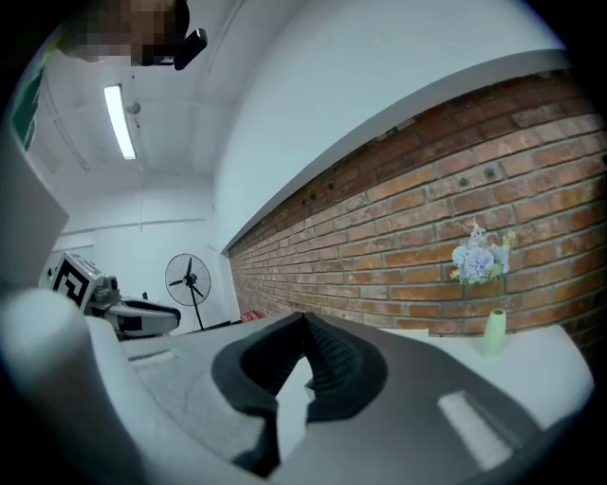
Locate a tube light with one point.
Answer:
(121, 121)

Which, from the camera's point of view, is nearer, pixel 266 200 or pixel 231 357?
pixel 231 357

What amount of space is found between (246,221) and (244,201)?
0.547ft

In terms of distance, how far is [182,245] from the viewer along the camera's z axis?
2.17 meters

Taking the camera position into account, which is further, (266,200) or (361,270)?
(266,200)

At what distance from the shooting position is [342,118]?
1.191 ft

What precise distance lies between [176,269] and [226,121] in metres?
2.30

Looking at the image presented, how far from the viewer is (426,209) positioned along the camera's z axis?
1.126 feet

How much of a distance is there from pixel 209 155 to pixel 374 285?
10.275 ft

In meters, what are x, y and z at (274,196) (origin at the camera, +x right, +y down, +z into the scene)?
(-0.157, -0.234, 0.727)

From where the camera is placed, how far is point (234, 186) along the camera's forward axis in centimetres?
130.0

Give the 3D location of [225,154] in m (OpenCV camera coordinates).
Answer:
(-1.110, -1.211, 1.688)

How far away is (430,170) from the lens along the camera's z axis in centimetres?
31.6

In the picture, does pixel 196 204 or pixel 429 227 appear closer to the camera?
pixel 429 227

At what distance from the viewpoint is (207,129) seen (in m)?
1.58

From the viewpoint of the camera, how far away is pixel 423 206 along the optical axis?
1.142 feet

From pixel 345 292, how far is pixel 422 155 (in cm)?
58.2

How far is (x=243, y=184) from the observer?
42.72 inches
